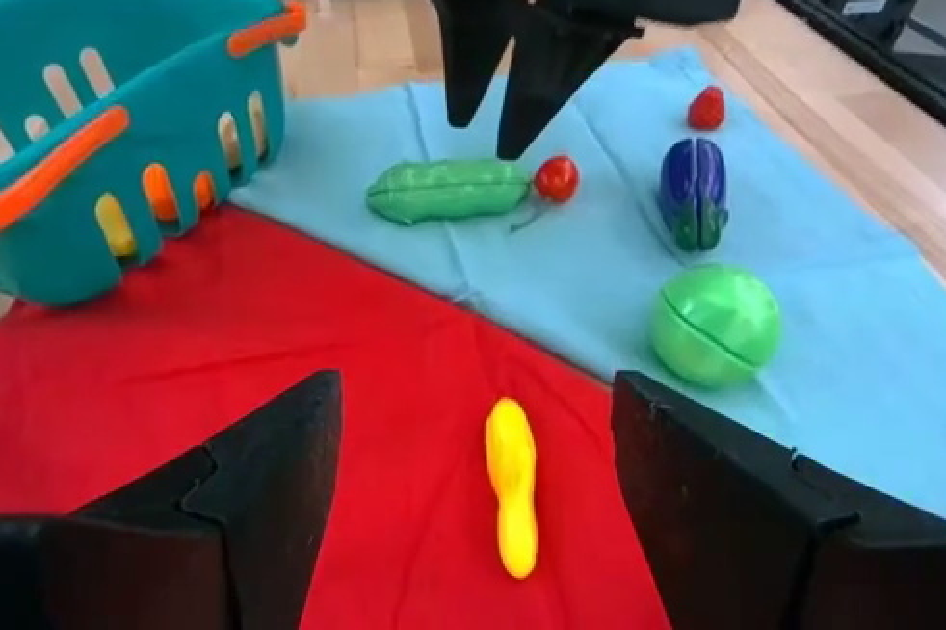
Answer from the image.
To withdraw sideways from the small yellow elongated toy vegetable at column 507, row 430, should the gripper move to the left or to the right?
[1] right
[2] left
[2]
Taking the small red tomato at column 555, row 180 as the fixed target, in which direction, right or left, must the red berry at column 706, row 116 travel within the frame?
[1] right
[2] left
[2]
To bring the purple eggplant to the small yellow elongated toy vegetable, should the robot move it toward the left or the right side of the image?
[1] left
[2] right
[1]
